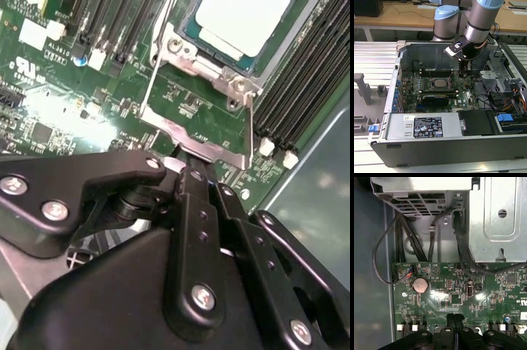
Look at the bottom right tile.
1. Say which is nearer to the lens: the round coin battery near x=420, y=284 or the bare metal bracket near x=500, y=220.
The bare metal bracket
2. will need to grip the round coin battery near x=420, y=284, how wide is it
20 mm
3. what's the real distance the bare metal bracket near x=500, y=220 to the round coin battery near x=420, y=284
128 mm
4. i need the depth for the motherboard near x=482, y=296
197 mm
